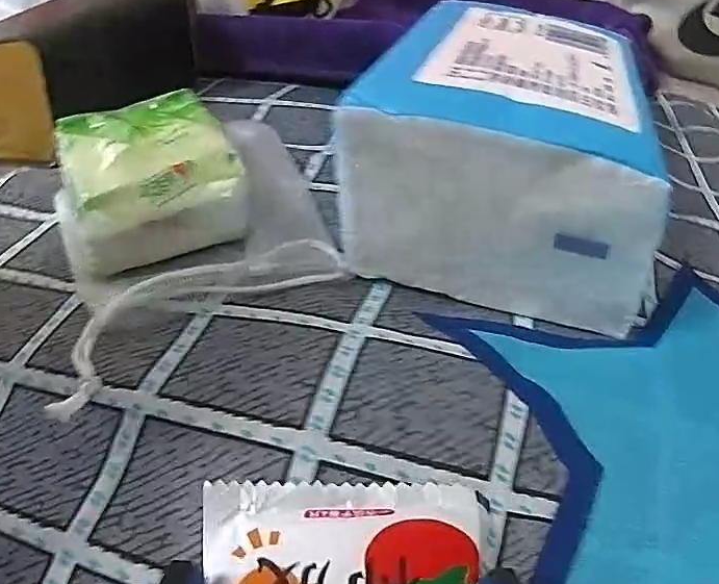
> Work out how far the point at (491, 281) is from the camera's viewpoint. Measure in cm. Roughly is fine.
18cm
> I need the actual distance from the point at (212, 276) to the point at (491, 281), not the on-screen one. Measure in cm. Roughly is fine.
8cm
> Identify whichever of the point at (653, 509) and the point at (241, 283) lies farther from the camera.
the point at (241, 283)
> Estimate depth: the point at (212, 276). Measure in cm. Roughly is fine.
19cm
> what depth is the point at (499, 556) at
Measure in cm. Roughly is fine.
12cm
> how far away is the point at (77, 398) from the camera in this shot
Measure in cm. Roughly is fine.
15cm
